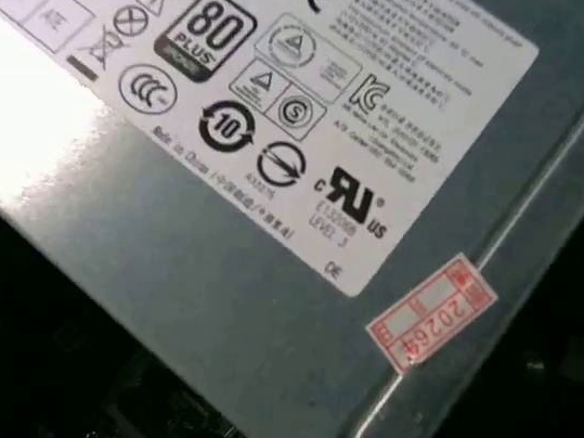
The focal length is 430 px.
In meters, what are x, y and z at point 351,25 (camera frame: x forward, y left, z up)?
(0.060, -0.008, 0.026)

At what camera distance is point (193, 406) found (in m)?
0.178

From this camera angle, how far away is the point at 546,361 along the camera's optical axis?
0.204m

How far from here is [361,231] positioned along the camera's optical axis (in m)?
0.053

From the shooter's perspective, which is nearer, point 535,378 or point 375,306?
point 375,306

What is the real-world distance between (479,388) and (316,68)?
0.193m

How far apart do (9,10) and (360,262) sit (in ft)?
0.188

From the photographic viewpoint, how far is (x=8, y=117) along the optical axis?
0.175 ft

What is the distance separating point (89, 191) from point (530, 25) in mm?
63

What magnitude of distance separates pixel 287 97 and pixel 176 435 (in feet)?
0.548

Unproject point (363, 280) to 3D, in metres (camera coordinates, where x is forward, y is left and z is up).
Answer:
(0.052, -0.009, -0.007)

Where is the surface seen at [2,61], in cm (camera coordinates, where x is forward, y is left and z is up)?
(5.5, 3.8, 2.1)

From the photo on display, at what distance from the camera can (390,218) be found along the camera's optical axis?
0.177ft

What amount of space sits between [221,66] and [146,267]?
1.09 inches

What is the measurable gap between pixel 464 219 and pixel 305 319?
24mm

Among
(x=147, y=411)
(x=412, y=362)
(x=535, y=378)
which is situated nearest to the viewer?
(x=412, y=362)

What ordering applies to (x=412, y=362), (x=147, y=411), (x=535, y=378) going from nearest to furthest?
(x=412, y=362) → (x=147, y=411) → (x=535, y=378)

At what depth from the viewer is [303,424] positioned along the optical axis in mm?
48

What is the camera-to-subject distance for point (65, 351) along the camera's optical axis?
17.8 centimetres

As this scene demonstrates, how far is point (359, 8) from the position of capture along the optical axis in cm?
6.0

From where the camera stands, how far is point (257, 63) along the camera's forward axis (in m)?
0.057

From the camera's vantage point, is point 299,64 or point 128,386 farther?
point 128,386
